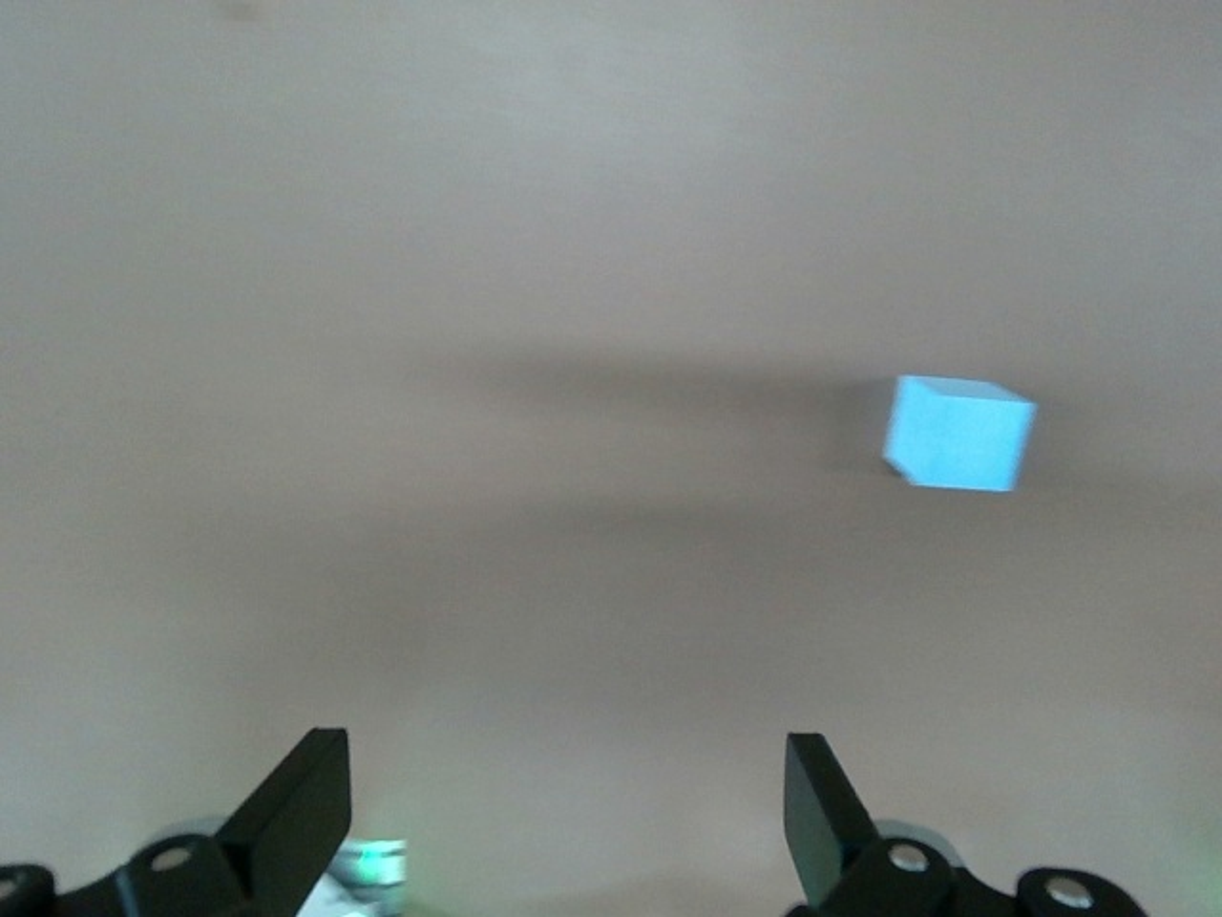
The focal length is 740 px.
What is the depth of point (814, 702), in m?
0.611
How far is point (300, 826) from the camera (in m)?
0.128
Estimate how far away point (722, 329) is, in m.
0.500
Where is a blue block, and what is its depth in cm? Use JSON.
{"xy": [957, 434], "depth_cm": 45.8}
